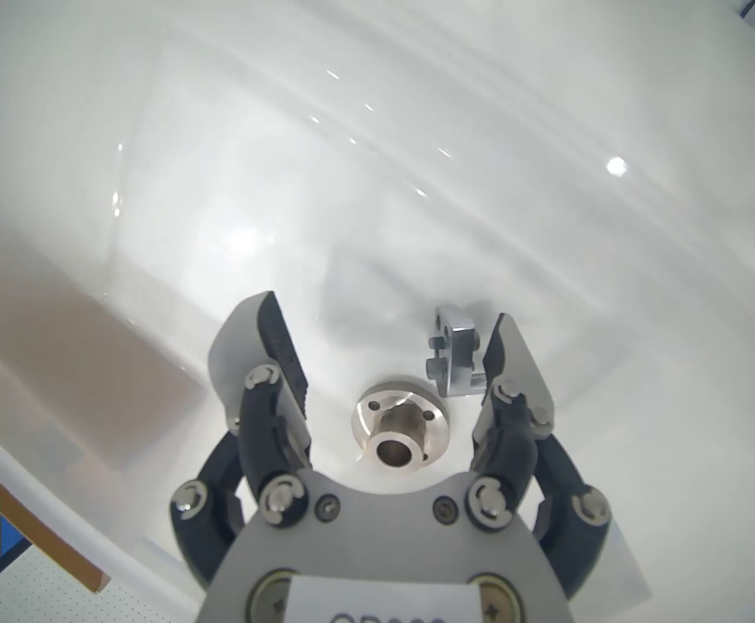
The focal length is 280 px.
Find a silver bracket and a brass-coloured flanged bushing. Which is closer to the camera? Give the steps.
Silver bracket: at (450, 356), depth ≈ 11.7 cm
Brass-coloured flanged bushing: at (400, 428), depth ≈ 14.4 cm
Depths: 11.7 < 14.4
Closer to the camera: silver bracket
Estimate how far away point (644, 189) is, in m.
0.10
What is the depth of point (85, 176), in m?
0.15
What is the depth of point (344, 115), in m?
0.11
